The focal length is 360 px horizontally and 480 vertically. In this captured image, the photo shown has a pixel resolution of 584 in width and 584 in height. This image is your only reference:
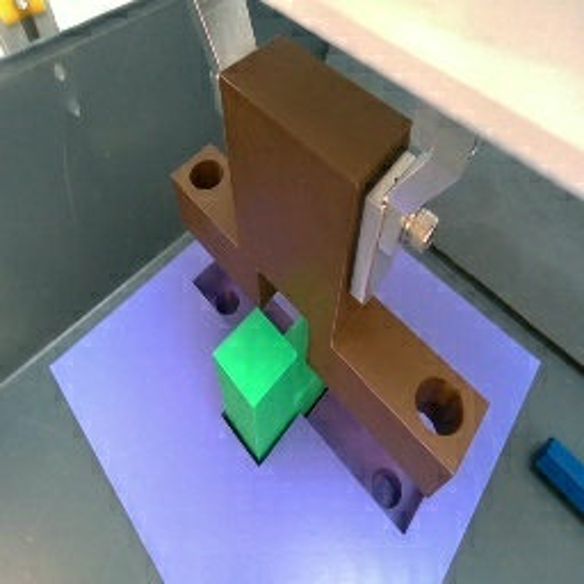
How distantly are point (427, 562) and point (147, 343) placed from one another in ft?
0.63

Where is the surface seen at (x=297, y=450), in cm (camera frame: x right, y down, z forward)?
(0.7, 7.0, 20.7)

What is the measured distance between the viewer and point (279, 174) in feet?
0.40

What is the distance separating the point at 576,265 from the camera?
28.9 cm

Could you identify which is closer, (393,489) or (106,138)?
(393,489)

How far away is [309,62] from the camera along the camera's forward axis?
0.12 m

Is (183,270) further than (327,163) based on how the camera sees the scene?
Yes

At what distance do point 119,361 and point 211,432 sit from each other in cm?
7.2

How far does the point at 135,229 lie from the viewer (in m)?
0.32

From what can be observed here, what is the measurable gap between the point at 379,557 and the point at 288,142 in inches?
6.40

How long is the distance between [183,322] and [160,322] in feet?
0.05

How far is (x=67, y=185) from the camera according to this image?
0.889ft

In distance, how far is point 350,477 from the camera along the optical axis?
20.0 centimetres

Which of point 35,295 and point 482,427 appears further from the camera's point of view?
point 35,295

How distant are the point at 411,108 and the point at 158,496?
0.33m

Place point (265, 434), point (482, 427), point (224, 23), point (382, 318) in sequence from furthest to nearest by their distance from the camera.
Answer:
point (482, 427), point (265, 434), point (382, 318), point (224, 23)

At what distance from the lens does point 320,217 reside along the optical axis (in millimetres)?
117

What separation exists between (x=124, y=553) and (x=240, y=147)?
0.21 m

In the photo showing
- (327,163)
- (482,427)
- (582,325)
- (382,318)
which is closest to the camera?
(327,163)

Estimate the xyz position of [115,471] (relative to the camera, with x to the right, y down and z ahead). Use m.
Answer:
(-0.096, 0.076, 0.199)

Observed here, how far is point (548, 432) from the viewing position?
27.2 cm

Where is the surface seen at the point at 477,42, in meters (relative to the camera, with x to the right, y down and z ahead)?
(0.035, -0.034, 0.064)

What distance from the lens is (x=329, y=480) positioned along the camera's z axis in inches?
7.86
